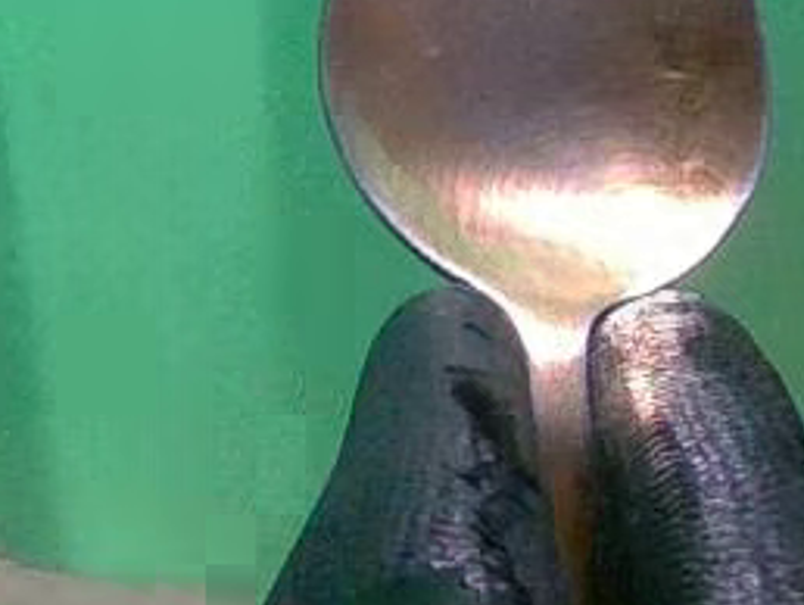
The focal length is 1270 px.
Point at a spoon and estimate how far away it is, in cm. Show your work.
Location: (543, 35)
Opposite edges: (422, 254), (765, 75)
Span in the image = √((765 − 422)² + (254 − 75)²) = 387 px
Actual span ≈ 3.5 cm
Distance from the camera = focal length × actual span / span in the image = 1270 × 3.5 / 387 = 11.5 cm
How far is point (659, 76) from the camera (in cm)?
11.4
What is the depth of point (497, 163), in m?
0.111
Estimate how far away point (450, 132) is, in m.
0.112
